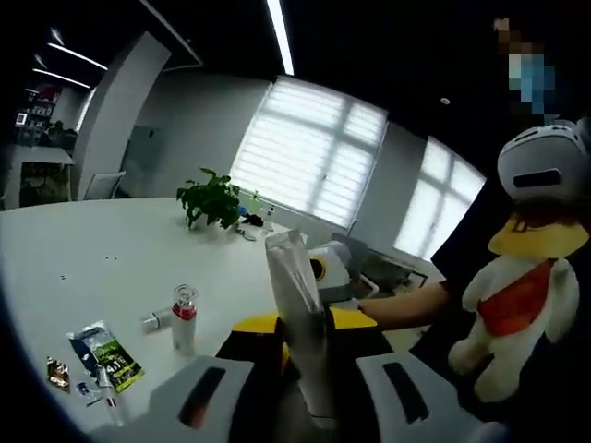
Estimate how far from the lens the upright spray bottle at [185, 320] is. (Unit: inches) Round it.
10

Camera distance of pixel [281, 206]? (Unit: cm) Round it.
249

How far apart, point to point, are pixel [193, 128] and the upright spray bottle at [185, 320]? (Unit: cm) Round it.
300

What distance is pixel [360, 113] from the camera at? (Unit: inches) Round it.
93

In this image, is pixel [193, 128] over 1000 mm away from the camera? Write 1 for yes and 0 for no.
1

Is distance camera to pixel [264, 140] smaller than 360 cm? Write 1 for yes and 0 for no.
1

